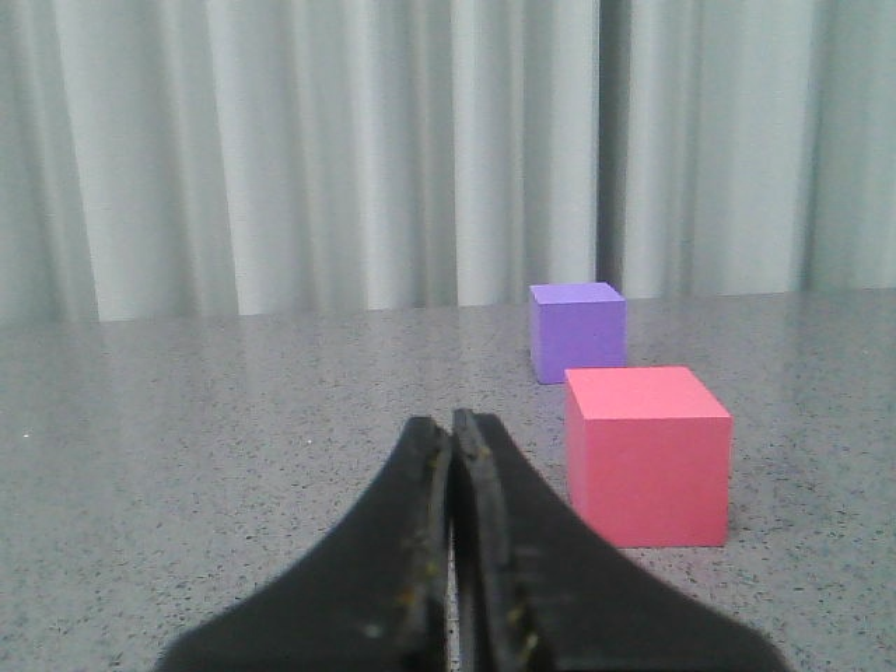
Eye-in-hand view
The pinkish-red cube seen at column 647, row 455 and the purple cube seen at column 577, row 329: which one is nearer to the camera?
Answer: the pinkish-red cube
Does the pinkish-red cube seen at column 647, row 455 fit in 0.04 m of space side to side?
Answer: no
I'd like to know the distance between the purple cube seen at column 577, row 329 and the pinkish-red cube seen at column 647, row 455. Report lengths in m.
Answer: 0.200 m
